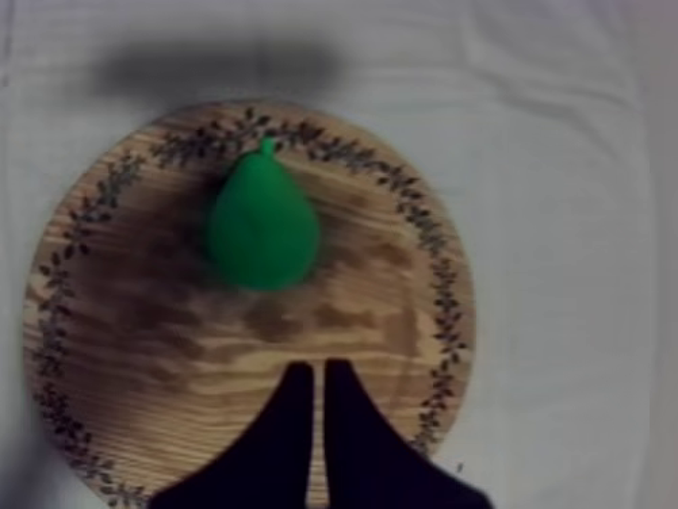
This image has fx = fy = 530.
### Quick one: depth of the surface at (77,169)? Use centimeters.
29cm

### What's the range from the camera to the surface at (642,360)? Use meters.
0.45m

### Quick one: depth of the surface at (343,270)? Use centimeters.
34cm

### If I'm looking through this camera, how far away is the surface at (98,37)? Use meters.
0.28m

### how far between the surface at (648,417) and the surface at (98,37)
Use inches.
23in

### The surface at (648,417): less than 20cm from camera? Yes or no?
no

